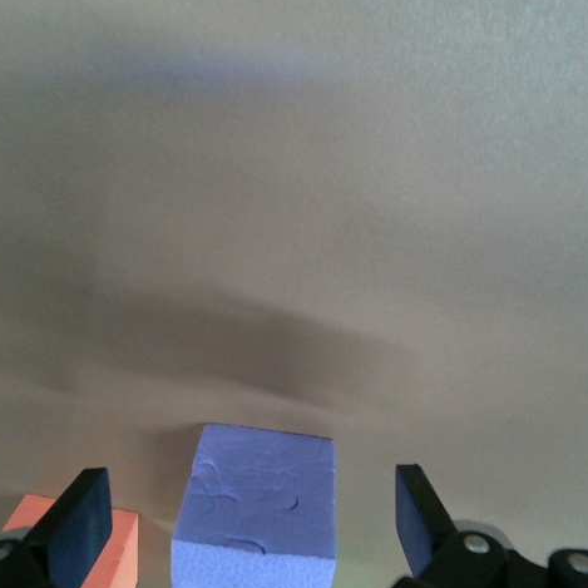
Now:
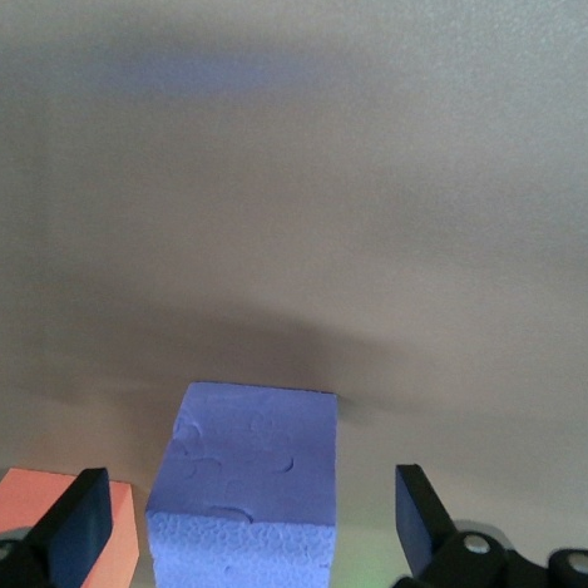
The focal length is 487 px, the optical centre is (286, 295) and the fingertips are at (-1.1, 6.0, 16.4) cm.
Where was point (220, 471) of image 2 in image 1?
[235, 507]
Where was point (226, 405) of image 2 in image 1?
[238, 447]
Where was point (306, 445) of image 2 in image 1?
[309, 486]
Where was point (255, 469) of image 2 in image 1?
[265, 506]
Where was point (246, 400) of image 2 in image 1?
[256, 443]
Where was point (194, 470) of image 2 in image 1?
[213, 506]
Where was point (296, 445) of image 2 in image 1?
[300, 486]
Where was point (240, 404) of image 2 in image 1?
[250, 446]
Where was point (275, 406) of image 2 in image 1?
[281, 449]
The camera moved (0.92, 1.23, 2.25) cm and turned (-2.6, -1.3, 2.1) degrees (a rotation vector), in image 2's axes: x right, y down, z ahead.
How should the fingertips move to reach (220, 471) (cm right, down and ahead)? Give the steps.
Match in image 1: (235, 507)
Lens distortion: small
Without the rotation = (235, 507) rotated by (2.6, 1.3, -2.1) degrees = (254, 482)
Disparity in x = 254 - 220 = 34 px
Pixels from centre = 254 - 286 = -32 px
Depth = (focal length * move right - pixels from centre * move ahead) / disparity = (487 * 0.92 - (-32) * 2.25) / 34 = (448.04 - (-72)) / 34 = 520.04 / 34 = 15.3 cm
Right of the camera = (x - centre x) * depth / focal length = (220 - 286) * 15.3 / 487 = -2.1 cm
Down from the camera = (y - centre y) * depth / focal length = (471 - 295) * 15.3 / 487 = 5.5 cm
Offset = (right, down, depth) - fingertips = (-2.1, 5.5, 15.3) - (-1.1, 6.0, 16.4) = (-1.0, -0.5, -1.1) cm
Is that point where the fingertips would close? yes
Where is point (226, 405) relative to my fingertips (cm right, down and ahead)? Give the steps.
Match in image 1: (238, 447)
Lens distortion: small
Without the rotation = (238, 447) rotated by (2.6, 1.3, -2.1) degrees = (255, 424)
Disparity in x = 255 - 226 = 29 px
Pixels from centre = 255 - 286 = -31 px
Depth = (focal length * move right - pixels from centre * move ahead) / disparity = (487 * 0.92 - (-31) * 2.25) / 29 = (448.04 - (-69.75)) / 29 = 517.79 / 29 = 17.9 cm
Right of the camera = (x - centre x) * depth / focal length = (226 - 286) * 17.9 / 487 = -2.2 cm
Down from the camera = (y - centre y) * depth / focal length = (405 - 295) * 17.9 / 487 = 4.0 cm
Offset = (right, down, depth) - fingertips = (-2.2, 4.0, 17.9) - (-1.1, 6.0, 16.4) = (-1.1, -2.0, 1.5) cm
Is that point where the fingertips would close? no
